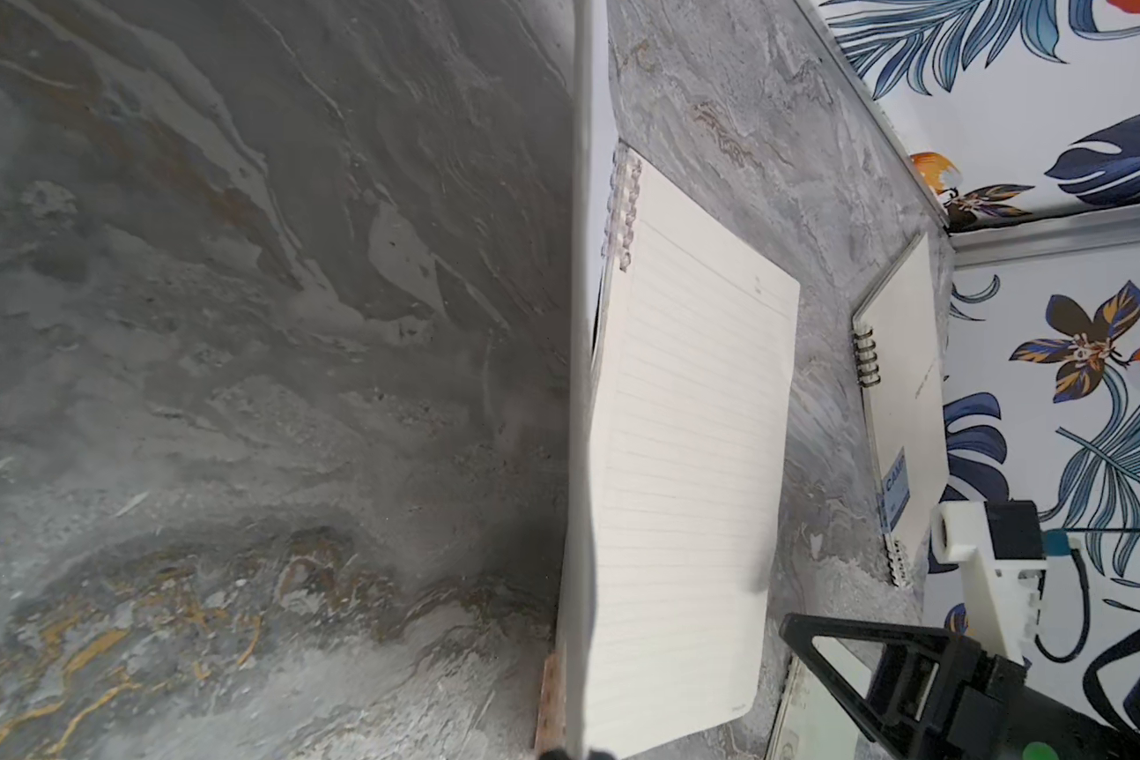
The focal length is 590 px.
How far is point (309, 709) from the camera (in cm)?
18.1
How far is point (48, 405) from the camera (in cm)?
13.6
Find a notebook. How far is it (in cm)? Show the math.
Pixel: (897, 350)
Opposite edges: (890, 267), (913, 557)
Span in the image = sqrt((913 - 890)^2 + (557 - 267)^2) = 291 px
Real span ≈ 26.7 cm
Distance = focal length * real span / span in the image = 590 * 26.7 / 291 = 54.1 cm
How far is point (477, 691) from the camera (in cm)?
22.6
